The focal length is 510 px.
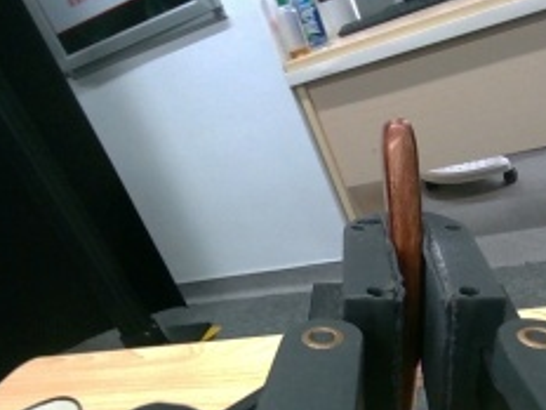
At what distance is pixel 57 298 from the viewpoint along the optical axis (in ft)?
5.705

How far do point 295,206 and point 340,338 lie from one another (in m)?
1.619

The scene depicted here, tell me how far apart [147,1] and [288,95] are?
476 mm

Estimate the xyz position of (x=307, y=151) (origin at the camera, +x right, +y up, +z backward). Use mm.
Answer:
(109, 160, -1572)

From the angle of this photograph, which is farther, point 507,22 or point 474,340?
point 507,22

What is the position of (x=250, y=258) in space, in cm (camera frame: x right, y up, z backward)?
(-7.2, -19.2, -187.4)

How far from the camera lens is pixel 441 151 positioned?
4.610 ft

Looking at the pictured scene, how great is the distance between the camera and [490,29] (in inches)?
46.82

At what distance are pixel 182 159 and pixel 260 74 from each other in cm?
42.9

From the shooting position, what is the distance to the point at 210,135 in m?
1.681

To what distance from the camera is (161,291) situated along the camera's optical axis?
5.772 feet

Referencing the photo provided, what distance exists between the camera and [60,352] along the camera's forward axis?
1.727m

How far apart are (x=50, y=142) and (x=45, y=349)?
640mm

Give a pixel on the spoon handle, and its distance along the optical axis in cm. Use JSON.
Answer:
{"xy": [403, 234], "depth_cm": 9.1}

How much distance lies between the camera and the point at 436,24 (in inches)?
48.40

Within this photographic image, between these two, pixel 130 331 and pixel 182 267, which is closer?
pixel 130 331

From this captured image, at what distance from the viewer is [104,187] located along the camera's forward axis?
165.3 cm

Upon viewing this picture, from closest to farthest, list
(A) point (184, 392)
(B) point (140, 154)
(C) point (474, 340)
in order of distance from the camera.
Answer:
(C) point (474, 340), (A) point (184, 392), (B) point (140, 154)
